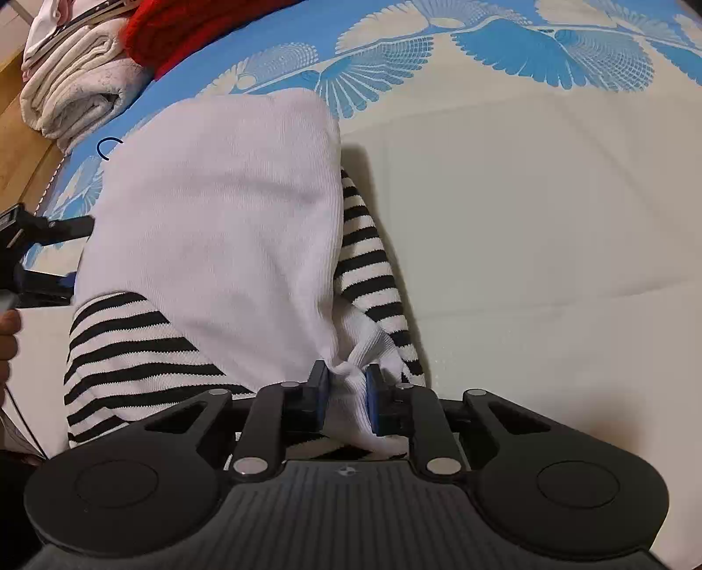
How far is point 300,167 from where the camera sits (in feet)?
0.598

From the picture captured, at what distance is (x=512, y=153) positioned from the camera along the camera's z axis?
0.657 feet

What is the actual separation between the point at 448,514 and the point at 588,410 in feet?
0.464

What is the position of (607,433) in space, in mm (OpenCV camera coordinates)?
(137, 75, 120)

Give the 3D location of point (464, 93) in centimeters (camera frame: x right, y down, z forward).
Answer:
(10.3, -17.7, 23.8)

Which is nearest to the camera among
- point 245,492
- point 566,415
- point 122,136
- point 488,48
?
point 245,492

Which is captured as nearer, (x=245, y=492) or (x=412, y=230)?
(x=245, y=492)

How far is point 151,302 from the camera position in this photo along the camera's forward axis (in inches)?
6.89

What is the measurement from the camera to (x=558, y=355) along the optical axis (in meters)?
0.147

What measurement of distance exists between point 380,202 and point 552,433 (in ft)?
0.632

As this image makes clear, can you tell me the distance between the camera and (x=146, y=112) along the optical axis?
575 millimetres

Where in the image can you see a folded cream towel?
[74,91]

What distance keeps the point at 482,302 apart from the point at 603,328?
7.5cm

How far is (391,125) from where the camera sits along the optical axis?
253mm

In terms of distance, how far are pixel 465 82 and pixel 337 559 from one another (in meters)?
0.331

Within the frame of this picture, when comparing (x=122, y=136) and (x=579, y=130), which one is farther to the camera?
(x=122, y=136)

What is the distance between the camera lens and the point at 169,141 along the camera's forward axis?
21.1cm

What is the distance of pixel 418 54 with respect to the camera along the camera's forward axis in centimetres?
28.4
